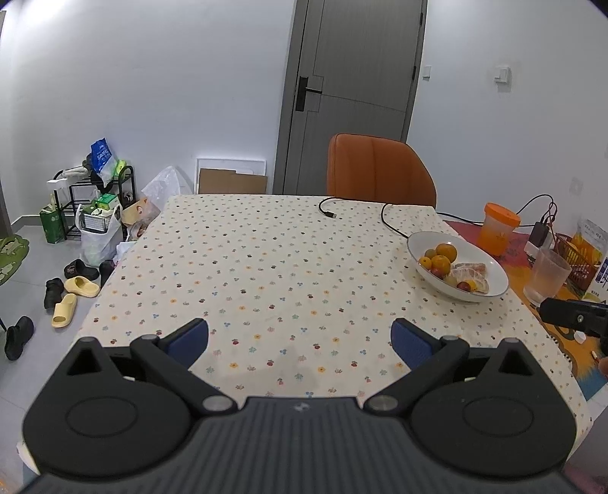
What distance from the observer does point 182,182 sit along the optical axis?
161.0cm

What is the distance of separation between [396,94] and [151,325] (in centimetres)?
196.9

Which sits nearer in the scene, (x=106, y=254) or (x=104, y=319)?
(x=104, y=319)

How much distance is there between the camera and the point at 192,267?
1.302ft

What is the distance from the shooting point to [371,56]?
4.887ft

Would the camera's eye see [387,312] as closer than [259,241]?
Yes

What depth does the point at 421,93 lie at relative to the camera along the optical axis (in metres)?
1.570

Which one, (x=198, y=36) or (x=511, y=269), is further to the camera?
(x=198, y=36)

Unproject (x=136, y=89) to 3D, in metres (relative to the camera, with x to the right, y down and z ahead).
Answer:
(-1.075, -1.071, 1.380)

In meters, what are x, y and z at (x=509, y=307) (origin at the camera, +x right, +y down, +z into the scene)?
(0.370, 0.095, 0.401)

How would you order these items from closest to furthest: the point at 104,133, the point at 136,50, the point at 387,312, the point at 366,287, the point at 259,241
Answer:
1. the point at 387,312
2. the point at 366,287
3. the point at 259,241
4. the point at 136,50
5. the point at 104,133

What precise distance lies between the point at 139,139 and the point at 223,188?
2.313 feet

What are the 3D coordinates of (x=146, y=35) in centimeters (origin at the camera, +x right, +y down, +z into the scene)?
(-99.7, -139.6, 119.2)

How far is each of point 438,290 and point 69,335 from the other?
1526 mm

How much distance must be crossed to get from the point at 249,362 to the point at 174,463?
0.247 m

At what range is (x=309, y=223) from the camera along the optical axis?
0.569 metres

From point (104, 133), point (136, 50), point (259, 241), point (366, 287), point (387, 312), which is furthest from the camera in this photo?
point (104, 133)

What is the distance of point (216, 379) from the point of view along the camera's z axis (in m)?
0.247

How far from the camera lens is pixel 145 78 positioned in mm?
1354

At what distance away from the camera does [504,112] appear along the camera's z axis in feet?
2.972

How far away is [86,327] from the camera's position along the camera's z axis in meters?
0.258

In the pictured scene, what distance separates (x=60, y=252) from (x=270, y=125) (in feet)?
5.718

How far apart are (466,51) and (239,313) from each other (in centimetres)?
168.5
